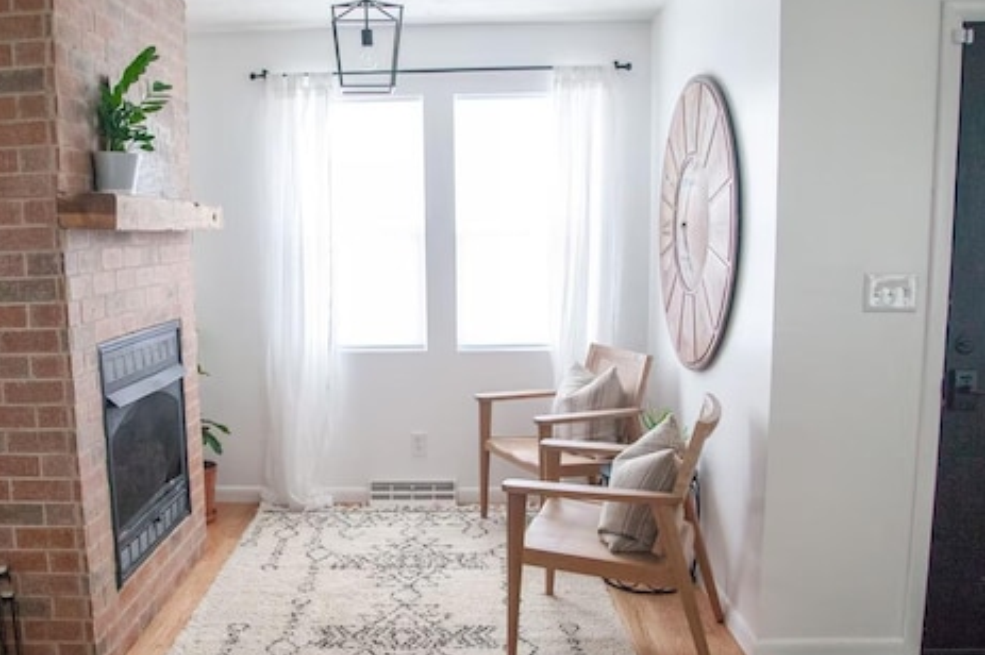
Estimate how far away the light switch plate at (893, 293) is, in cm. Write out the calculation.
Endpoints: (863, 293), (917, 293)
Actual span ≈ 16.7 cm
Apparent span = 917 − 863 = 54 px
Focal length ≈ 840 px
Distance from the camera = focal length × actual span / apparent span = 840 × 16.7 / 54 = 259.8 cm
